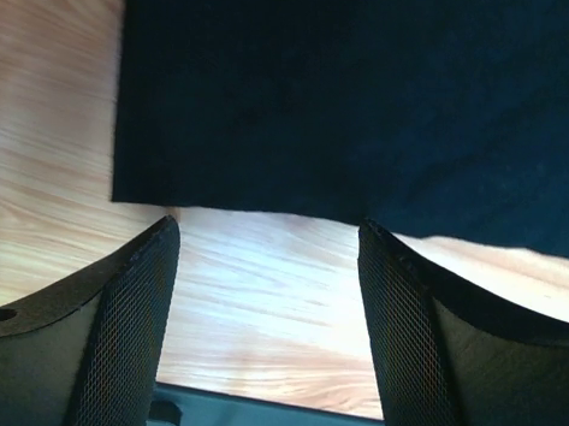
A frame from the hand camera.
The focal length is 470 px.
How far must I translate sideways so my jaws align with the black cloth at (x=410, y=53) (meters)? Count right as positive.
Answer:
0.037
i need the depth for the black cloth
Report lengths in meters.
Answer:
0.119
